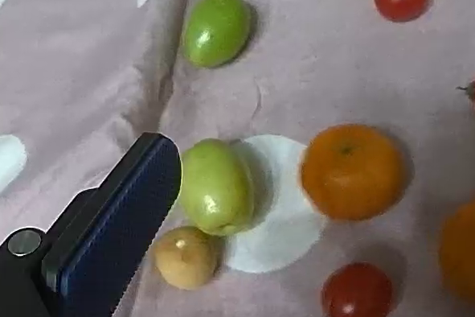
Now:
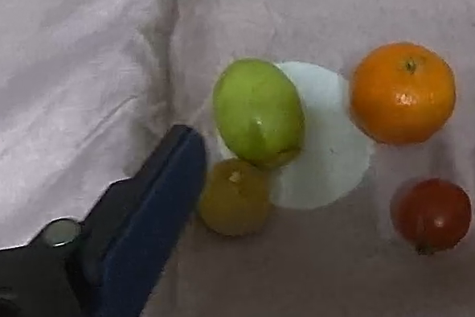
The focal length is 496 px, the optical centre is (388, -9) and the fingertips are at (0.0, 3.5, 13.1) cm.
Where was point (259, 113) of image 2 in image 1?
[205, 191]
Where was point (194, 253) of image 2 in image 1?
[146, 298]
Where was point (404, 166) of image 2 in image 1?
[351, 241]
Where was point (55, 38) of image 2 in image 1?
[70, 115]
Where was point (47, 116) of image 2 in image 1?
[53, 181]
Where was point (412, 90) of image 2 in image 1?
[347, 174]
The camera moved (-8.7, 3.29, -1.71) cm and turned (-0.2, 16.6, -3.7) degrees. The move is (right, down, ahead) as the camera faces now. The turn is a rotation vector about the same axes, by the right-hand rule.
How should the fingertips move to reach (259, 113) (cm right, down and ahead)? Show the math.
Same point in image 1: (205, 191)
Lens distortion: too large to triangulate
Estimated depth ≈ 17.4 cm
Right of the camera ≈ -4.7 cm
Down from the camera ≈ 4.5 cm
From the fingertips = (right, down, depth) - fingertips = (-4.7, 4.5, 17.4) - (0.0, 3.5, 13.1) = (-4.7, 1.0, 4.3) cm
Would the fingertips close on that exact spot? no
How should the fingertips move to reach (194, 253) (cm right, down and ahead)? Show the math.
Same point in image 1: (146, 298)
Lens distortion: too large to triangulate
Estimated depth ≈ 15.3 cm
Right of the camera ≈ -7.1 cm
Down from the camera ≈ 9.6 cm
From the fingertips = (right, down, depth) - fingertips = (-7.1, 9.6, 15.3) - (0.0, 3.5, 13.1) = (-7.1, 6.1, 2.2) cm
Would the fingertips close on that exact spot? no
